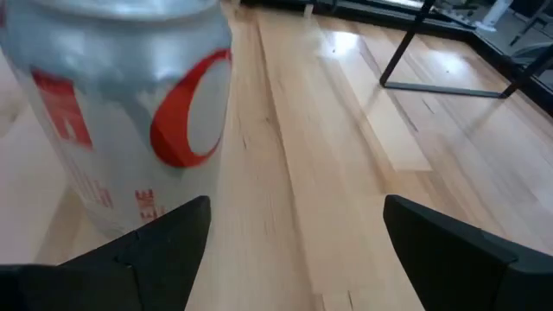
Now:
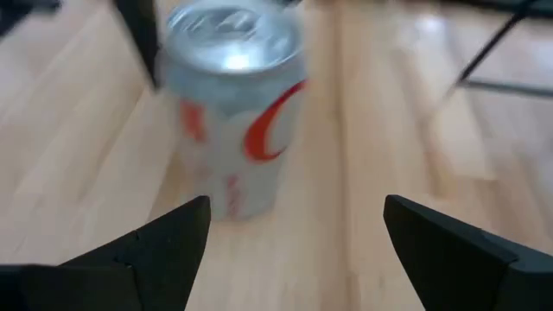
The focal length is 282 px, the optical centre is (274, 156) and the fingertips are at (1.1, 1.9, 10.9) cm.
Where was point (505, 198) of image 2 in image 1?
[443, 187]
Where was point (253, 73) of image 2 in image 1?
[152, 19]
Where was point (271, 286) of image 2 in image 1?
out of view
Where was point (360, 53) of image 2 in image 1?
[285, 63]
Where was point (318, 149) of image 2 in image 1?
[255, 157]
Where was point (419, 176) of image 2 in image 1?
[364, 176]
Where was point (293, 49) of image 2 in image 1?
out of view
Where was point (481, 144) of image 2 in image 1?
[412, 139]
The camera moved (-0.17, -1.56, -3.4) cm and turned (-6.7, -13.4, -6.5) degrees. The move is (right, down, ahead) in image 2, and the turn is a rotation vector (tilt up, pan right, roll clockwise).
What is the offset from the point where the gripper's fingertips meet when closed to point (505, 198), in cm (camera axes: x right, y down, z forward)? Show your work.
Match in image 1: (443, 187)
Lens distortion: small
Corrected for the turn = (443, 187) rotated by (6.7, 13.4, 6.5) degrees = (543, 183)
Shift in x = 543 − 505 = 38 px
Pixels from centre = 543 − 274 = 269 px
Depth = (focal length × move right − pixels from centre × move ahead) ÷ shift = (282 × (-0.17) − 269 × (-3.4)) ÷ 38 = (-47.94 − (-914.6)) ÷ 38 = 866.66 ÷ 38 = 22.8 cm
Right of the camera ≈ 18.9 cm
Down from the camera ≈ 3.4 cm
Offset = (right, down, depth) − fingertips = (18.9, 3.4, 22.8) − (1.1, 1.9, 10.9) = (17.8, 1.5, 11.9) cm
Between the fingers? no
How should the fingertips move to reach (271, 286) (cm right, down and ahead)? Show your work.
Match in image 1: out of view, so can't triangulate
Depth by eye ≈ 17.2 cm
Right of the camera = (x − centre x) × depth ÷ focal length = (271 − 274) × 17.2 ÷ 282 = -0.2 cm
Down from the camera = (y − centre y) × depth ÷ focal length = (286 − 156) × 17.2 ÷ 282 = 7.9 cm
Offset = (right, down, depth) − fingertips = (-0.2, 7.9, 17.2) − (1.1, 1.9, 10.9) = (-1.3, 6.0, 6.3) cm
Between the fingers? no
